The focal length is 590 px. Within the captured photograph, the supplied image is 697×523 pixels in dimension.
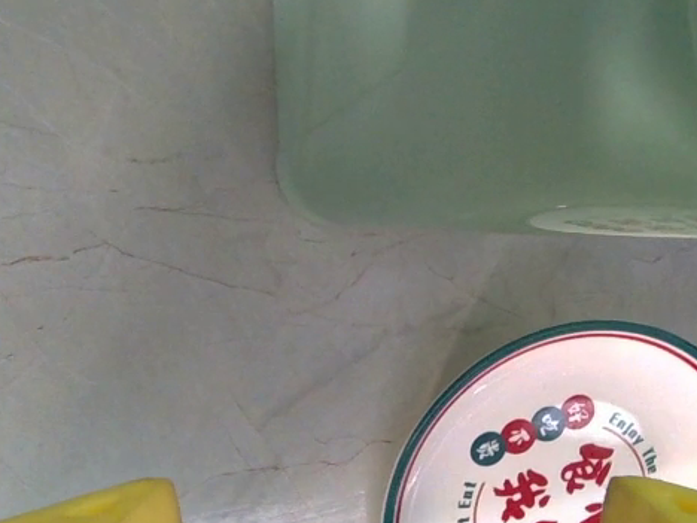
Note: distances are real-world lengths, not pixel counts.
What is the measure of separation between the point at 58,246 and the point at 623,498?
0.571 ft

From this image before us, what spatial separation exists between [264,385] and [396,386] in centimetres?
5.9

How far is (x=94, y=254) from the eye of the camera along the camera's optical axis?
0.636ft

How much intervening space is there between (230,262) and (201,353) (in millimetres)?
34

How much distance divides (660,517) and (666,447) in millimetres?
227

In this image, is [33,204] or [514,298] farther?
[514,298]

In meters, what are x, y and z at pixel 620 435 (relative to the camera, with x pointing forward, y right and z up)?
(0.260, 0.127, -0.081)

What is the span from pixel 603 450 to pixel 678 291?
0.13m

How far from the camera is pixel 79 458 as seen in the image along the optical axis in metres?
0.19

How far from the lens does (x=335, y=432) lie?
0.23 m

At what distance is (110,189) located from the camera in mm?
196

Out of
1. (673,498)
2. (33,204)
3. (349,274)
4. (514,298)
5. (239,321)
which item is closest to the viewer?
(673,498)

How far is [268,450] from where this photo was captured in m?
0.22

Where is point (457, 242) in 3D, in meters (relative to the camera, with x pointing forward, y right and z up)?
(0.260, 0.049, 0.009)

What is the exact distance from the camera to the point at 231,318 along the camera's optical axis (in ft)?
0.70

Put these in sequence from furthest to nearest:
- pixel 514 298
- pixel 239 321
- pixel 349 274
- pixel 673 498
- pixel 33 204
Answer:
1. pixel 514 298
2. pixel 349 274
3. pixel 239 321
4. pixel 33 204
5. pixel 673 498

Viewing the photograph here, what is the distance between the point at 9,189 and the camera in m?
0.18

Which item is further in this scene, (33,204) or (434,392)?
(434,392)

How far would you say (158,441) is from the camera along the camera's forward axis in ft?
0.67

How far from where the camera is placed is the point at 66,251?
19.0 centimetres

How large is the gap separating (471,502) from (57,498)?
0.538 ft

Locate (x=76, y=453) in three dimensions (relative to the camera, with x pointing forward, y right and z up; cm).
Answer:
(19.1, -8.8, -6.2)
